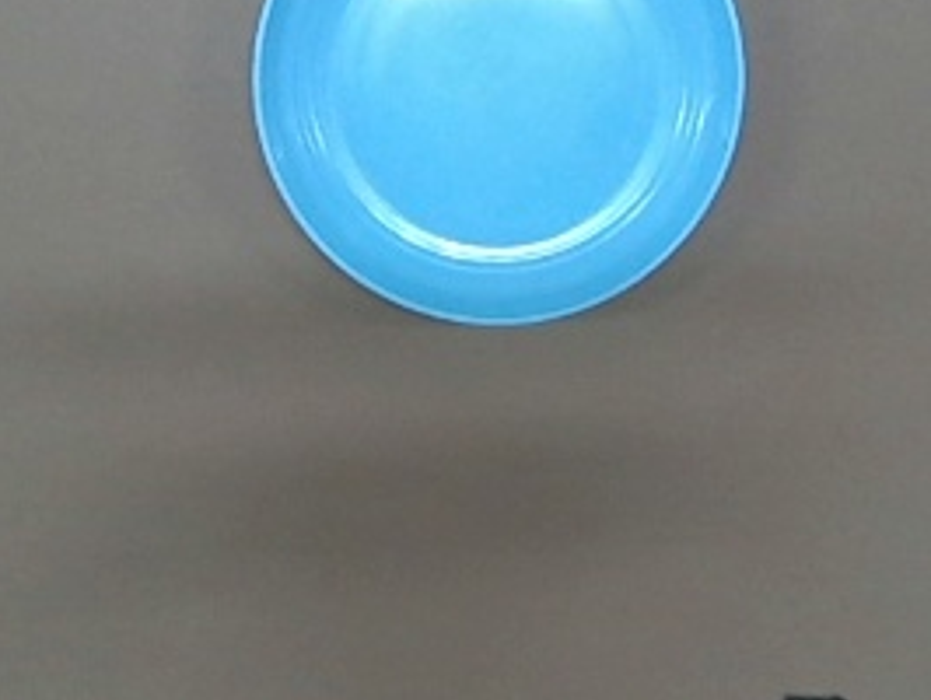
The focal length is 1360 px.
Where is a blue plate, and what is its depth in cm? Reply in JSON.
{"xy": [502, 61], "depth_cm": 56.3}
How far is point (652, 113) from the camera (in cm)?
56.6
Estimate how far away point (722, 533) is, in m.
0.61
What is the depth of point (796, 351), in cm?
59.3
